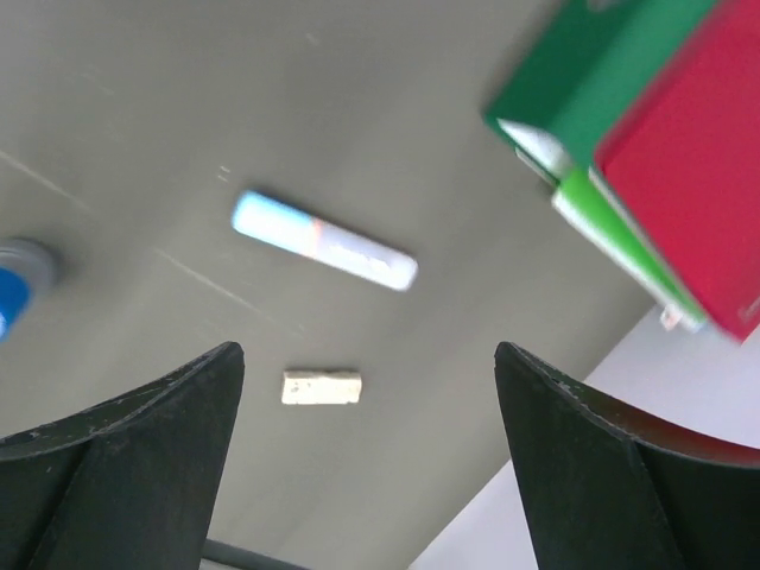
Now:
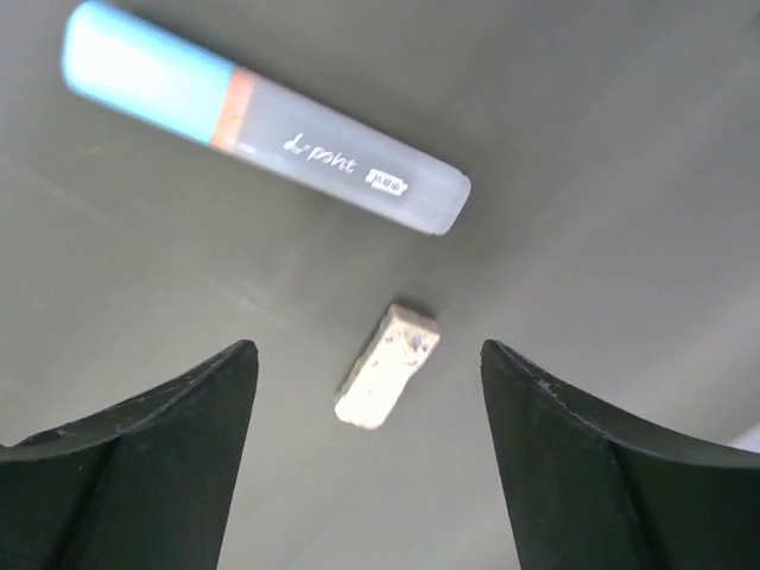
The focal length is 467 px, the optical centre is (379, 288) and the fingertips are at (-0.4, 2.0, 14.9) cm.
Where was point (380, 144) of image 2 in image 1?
[377, 248]
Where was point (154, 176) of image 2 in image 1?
[258, 268]
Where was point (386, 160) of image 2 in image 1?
[379, 255]
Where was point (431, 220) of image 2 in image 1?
[398, 283]
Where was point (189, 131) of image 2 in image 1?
[291, 248]
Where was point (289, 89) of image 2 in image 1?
[337, 226]
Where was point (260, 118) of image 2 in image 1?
[325, 240]
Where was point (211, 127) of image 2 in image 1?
[303, 246]
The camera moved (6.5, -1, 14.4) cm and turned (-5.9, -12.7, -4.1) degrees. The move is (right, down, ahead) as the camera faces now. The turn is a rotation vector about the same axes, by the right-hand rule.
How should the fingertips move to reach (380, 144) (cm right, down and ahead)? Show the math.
In image 1: (377, 248)
Lens distortion: small
Corrected for the turn = (377, 248) rotated by (5.9, 12.7, 4.1) degrees = (488, 201)
Parallax in x = 488 − 380 = 108 px
Pixels from centre = 488 − 379 = 109 px
Depth = (focal length × move right − pixels from centre × move ahead) ÷ parallax = (467 × 6.5 − 109 × 14.4) ÷ 108 = (3035.5 − 1569.6) ÷ 108 = 1465.9 ÷ 108 = 13.6 cm
Right of the camera = (x − centre x) × depth ÷ focal length = (380 − 379) × 13.6 ÷ 467 = 0.0 cm
Down from the camera = (y − centre y) × depth ÷ focal length = (144 − 288) × 13.6 ÷ 467 = -4.2 cm
From the fingertips = (right, down, depth) − fingertips = (0.0, -4.2, 13.6) − (-0.4, 2.0, 14.9) = (0.4, -6.2, -1.3) cm
Between the fingers? no
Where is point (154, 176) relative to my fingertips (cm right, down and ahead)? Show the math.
In image 1: (258, 268)
Lens distortion: small
Corrected for the turn = (258, 268) rotated by (5.9, 12.7, 4.1) degrees = (367, 216)
Parallax in x = 367 − 154 = 213 px
Pixels from centre = 367 − 379 = -12 px
Depth = (focal length × move right − pixels from centre × move ahead) ÷ parallax = (467 × 6.5 − (-12) × 14.4) ÷ 213 = (3035.5 − (-172.8)) ÷ 213 = 3208.3 ÷ 213 = 15.1 cm
Right of the camera = (x − centre x) × depth ÷ focal length = (154 − 379) × 15.1 ÷ 467 = -7.3 cm
Down from the camera = (y − centre y) × depth ÷ focal length = (176 − 288) × 15.1 ÷ 467 = -3.6 cm
From the fingertips = (right, down, depth) − fingertips = (-7.3, -3.6, 15.1) − (-0.4, 2.0, 14.9) = (-6.9, -5.6, 0.2) cm
Between the fingers? no
